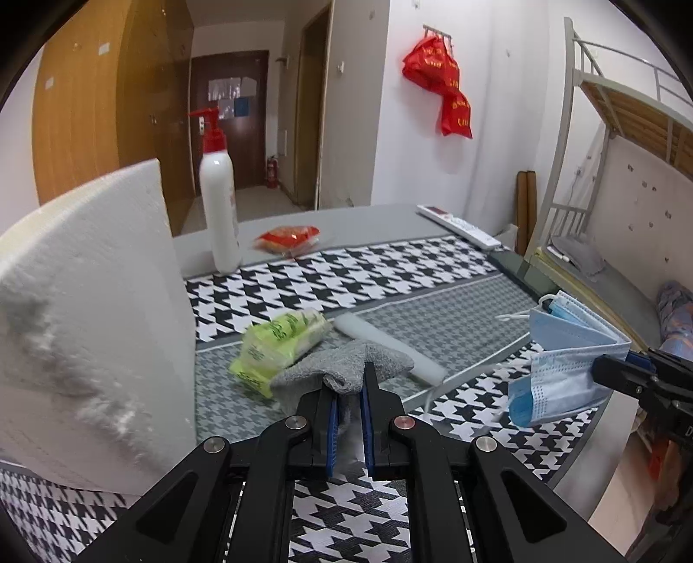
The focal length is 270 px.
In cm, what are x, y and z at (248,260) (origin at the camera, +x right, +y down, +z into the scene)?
(-13.3, -5.5, 33.6)

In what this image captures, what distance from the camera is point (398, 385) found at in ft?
0.659

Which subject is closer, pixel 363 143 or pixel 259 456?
pixel 259 456

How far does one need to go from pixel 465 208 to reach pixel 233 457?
1.947 m

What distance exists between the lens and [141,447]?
74mm

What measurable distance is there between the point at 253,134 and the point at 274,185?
812mm

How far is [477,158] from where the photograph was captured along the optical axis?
4.733ft

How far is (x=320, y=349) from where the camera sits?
22.4 cm

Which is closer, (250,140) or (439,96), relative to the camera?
(439,96)

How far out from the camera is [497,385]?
0.659 ft

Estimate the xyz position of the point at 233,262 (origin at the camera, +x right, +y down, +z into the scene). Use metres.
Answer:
(-0.140, -0.047, 0.303)

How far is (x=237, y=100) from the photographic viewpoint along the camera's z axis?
2523 millimetres

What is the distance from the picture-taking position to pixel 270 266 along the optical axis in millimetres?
328

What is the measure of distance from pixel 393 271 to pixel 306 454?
28.5cm

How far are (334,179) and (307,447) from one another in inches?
73.99

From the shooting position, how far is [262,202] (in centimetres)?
284.3

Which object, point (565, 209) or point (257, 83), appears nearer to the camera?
point (565, 209)

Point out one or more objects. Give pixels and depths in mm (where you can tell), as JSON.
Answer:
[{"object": "pump bottle", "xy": [219, 217], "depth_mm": 261}, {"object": "sock", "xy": [347, 368], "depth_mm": 102}, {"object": "packet", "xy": [277, 347], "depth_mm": 174}, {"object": "foam block", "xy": [87, 325]}, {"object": "tablecloth", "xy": [390, 277], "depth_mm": 321}]
